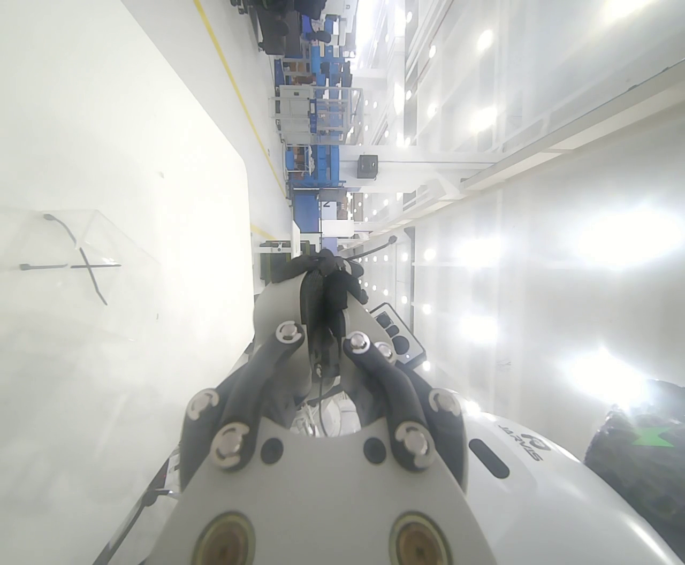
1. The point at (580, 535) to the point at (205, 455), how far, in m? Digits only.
0.45
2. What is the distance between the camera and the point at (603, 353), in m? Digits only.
2.94
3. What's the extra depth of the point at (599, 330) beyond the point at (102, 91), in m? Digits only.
2.70
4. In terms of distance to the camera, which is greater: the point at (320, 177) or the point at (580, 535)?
point at (320, 177)
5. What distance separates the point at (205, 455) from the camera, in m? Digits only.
0.06
